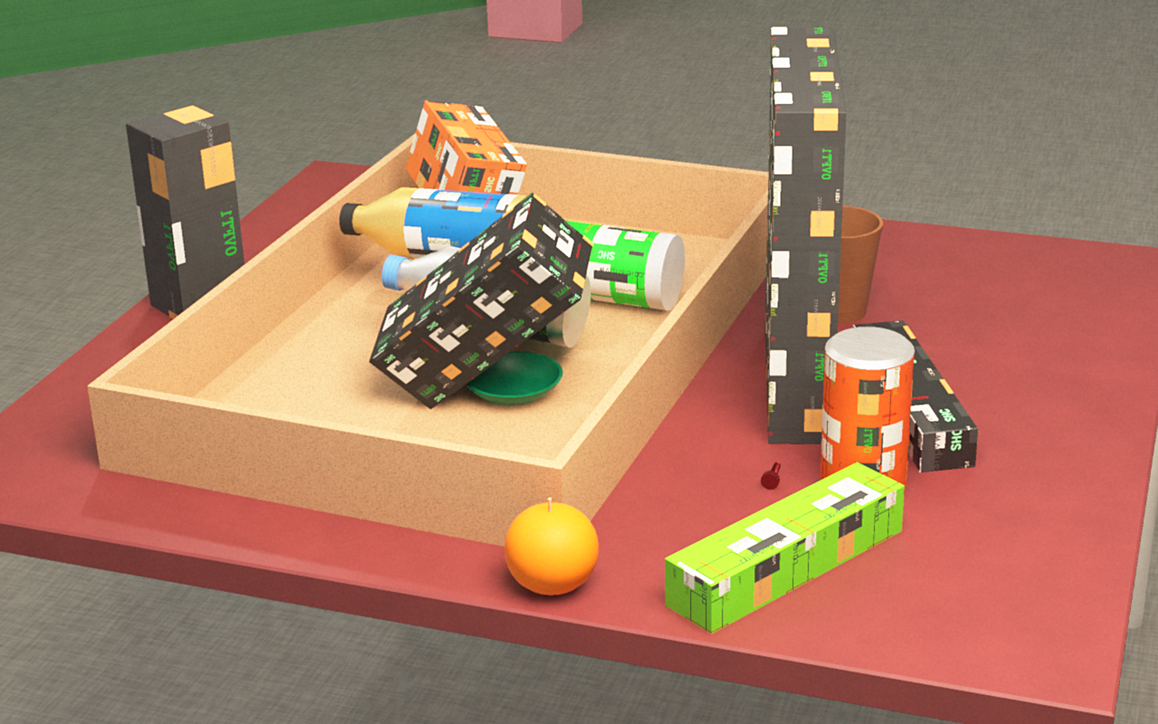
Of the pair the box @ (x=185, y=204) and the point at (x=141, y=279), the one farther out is the point at (x=141, y=279).
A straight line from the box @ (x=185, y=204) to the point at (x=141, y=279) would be 189 cm long.
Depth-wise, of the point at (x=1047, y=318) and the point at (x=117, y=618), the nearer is the point at (x=1047, y=318).
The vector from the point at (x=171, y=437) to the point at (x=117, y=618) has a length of 116 cm.
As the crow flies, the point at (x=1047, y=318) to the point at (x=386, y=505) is 66 cm.
